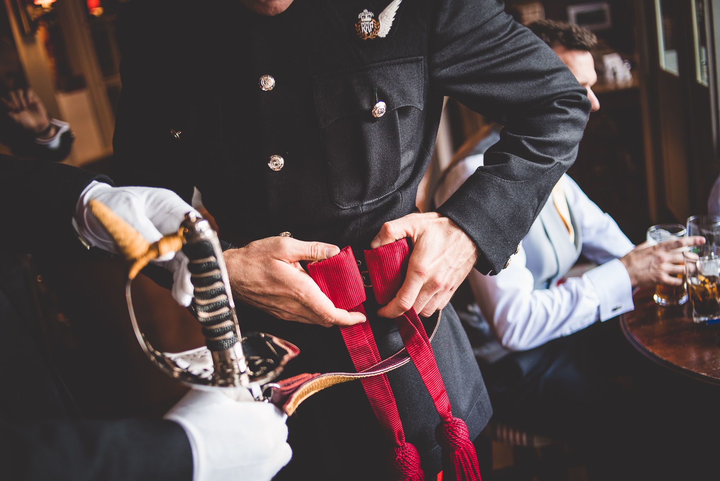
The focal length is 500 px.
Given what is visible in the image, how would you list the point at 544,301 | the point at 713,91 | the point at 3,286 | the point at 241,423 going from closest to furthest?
the point at 241,423 → the point at 3,286 → the point at 544,301 → the point at 713,91

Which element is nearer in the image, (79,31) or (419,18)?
(419,18)

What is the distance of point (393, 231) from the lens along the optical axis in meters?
0.77

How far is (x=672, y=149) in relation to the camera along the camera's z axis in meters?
3.50

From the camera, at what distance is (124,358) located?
279 centimetres

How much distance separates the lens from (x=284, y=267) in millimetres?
755

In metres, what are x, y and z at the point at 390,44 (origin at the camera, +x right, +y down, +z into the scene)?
(0.05, -0.32, 0.83)

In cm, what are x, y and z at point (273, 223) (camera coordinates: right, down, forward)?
(-15, -3, 88)

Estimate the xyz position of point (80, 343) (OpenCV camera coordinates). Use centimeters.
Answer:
(-155, 57, 278)

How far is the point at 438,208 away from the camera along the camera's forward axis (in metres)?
0.82

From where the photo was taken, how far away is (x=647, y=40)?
363 centimetres

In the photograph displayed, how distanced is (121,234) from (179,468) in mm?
269

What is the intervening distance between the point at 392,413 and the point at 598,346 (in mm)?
1111

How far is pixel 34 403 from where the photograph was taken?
782 mm

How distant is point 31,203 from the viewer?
2.51ft

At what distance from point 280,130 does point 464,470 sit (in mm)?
646

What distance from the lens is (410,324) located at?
0.81m

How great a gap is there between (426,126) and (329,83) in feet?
0.69

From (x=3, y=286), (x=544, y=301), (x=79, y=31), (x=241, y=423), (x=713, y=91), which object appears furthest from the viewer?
(x=79, y=31)

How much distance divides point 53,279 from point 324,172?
2498 millimetres

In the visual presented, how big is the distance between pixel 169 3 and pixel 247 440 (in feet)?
2.41

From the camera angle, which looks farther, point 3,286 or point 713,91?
point 713,91

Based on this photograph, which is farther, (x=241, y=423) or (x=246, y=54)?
(x=246, y=54)
